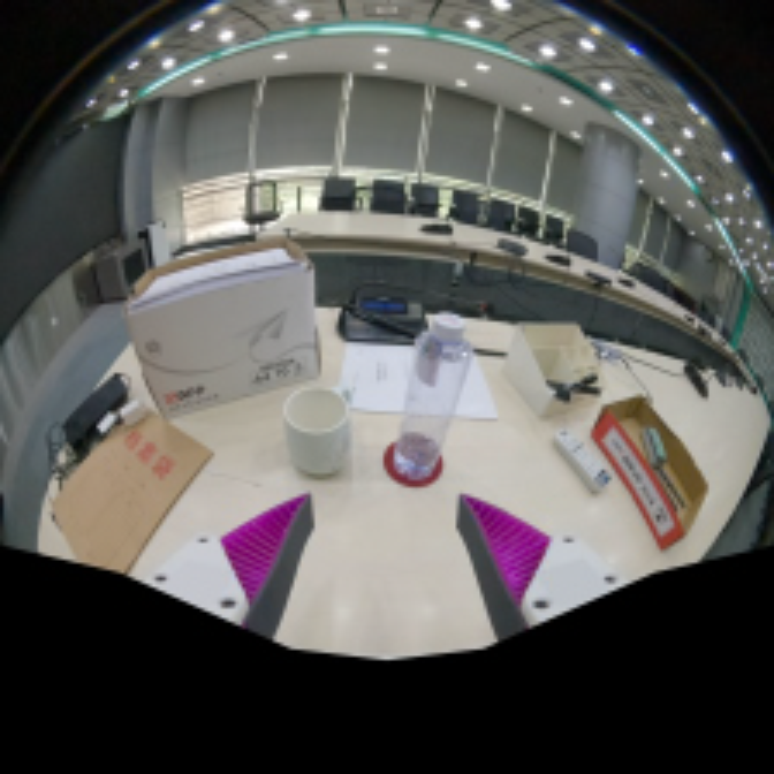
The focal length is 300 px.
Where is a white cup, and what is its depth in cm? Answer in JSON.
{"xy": [316, 416], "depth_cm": 42.0}
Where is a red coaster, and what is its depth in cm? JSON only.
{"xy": [430, 478], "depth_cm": 42.4}
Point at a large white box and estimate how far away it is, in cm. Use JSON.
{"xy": [212, 329], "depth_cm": 39.4}
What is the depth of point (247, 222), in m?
3.560
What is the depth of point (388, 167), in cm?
394.2
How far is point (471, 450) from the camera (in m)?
0.470
